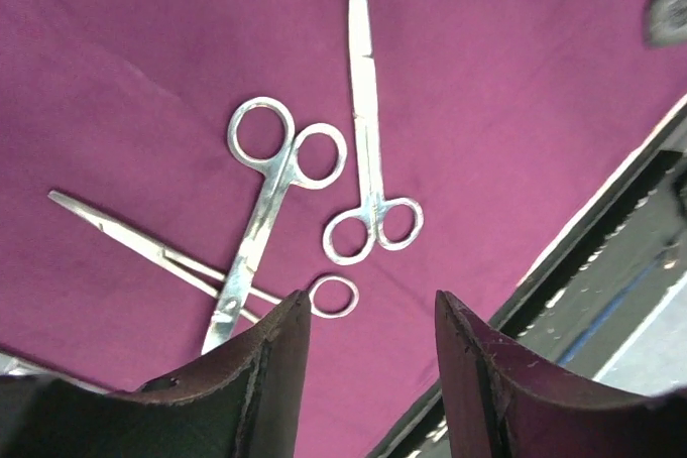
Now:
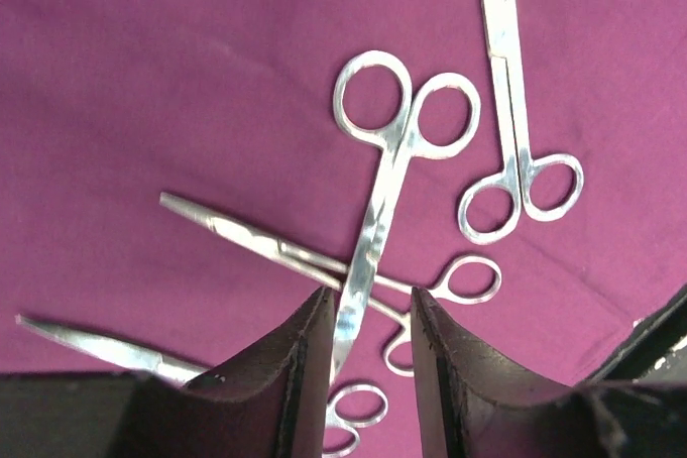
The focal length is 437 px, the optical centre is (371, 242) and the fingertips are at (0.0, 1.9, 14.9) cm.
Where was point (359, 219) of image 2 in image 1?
[239, 234]
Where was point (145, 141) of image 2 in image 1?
[45, 140]
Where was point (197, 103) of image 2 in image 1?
[103, 113]
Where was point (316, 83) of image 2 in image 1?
[214, 114]
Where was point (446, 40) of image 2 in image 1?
[323, 99]
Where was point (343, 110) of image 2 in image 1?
[236, 139]
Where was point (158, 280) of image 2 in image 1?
[30, 277]
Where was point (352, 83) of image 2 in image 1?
[245, 118]
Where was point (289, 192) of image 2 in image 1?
[178, 203]
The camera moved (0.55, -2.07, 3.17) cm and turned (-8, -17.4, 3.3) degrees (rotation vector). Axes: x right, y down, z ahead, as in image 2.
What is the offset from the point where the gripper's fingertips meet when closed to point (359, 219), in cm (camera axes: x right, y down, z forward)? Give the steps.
In image 1: (239, 234)
Lens distortion: small
Corrected for the turn = (239, 234) rotated by (8, 17.4, -3.3) degrees = (373, 177)
Disparity in y = 177 - 219 = -42 px
Pixels from centre = 177 - 242 = -65 px
Depth = (focal length * move down - pixels from centre * move ahead) / disparity = (437 * (-2.07) - (-65) * 3.17) / (-42) = (-904.59 - (-206.05)) / (-42) = -698.54 / (-42) = 16.6 cm
Right of the camera = (x - centre x) * depth / focal length = (359 - 371) * 16.6 / 437 = -0.5 cm
Down from the camera = (y - centre y) * depth / focal length = (219 - 242) * 16.6 / 437 = -0.9 cm
From the fingertips = (right, down, depth) - fingertips = (-0.5, -0.9, 16.6) - (0.0, 1.9, 14.9) = (-0.5, -2.8, 1.7) cm
Between the fingers? no
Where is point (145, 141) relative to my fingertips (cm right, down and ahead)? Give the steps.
In image 1: (45, 140)
Lens distortion: small
Corrected for the turn = (45, 140) rotated by (8, 17.4, -3.3) degrees = (204, 108)
Disparity in x = 204 - 145 = 59 px
Pixels from centre = 204 - 371 = -167 px
Depth = (focal length * move right - pixels from centre * move ahead) / disparity = (437 * 0.55 - (-167) * 3.17) / 59 = (240.35 - (-529.39)) / 59 = 769.74 / 59 = 13.0 cm
Right of the camera = (x - centre x) * depth / focal length = (145 - 371) * 13.0 / 437 = -6.7 cm
Down from the camera = (y - centre y) * depth / focal length = (141 - 242) * 13.0 / 437 = -3.0 cm
From the fingertips = (right, down, depth) - fingertips = (-6.7, -3.0, 13.0) - (0.0, 1.9, 14.9) = (-6.7, -4.9, -1.9) cm
Between the fingers? no
